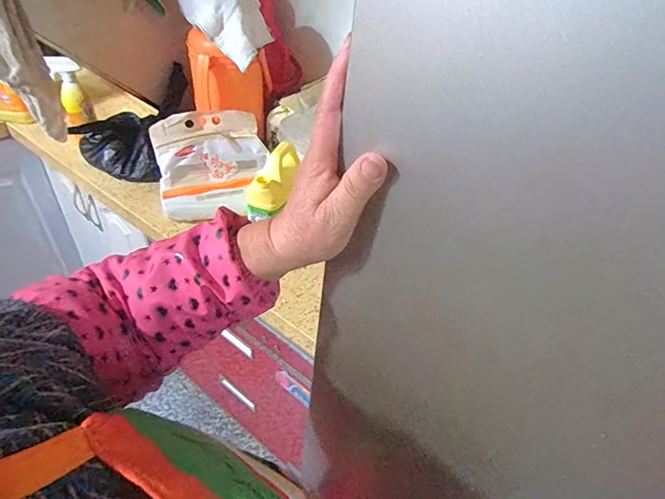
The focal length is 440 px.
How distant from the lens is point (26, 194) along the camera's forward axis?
1.425 m

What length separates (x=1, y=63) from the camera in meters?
0.828

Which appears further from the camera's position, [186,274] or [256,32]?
[256,32]

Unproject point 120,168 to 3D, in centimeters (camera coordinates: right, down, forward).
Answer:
(-55.1, -21.0, 114.2)

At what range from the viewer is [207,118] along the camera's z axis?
3.527 feet

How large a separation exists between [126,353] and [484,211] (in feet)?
1.796

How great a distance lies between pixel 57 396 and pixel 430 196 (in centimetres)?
59.0

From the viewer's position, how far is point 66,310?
343mm

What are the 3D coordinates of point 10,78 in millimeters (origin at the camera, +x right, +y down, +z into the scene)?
(-627, -333, 855)

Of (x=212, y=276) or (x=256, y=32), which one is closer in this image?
(x=212, y=276)

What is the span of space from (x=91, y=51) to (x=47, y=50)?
0.353ft

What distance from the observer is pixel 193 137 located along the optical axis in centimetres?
104.4

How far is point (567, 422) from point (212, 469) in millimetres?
629

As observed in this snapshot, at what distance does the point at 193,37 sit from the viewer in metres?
1.074

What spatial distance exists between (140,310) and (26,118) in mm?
1295

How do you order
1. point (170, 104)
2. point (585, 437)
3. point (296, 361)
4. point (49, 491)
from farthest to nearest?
1. point (170, 104)
2. point (296, 361)
3. point (585, 437)
4. point (49, 491)

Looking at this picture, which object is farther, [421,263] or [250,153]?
[250,153]

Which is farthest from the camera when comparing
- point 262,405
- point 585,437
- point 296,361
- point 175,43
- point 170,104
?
point 262,405

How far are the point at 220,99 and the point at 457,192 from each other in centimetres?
72.1

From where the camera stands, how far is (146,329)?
1.222ft

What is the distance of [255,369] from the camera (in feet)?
5.683

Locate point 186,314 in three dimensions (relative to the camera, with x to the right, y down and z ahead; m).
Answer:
(-0.125, 0.056, 0.376)

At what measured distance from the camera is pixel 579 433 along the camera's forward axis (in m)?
0.673
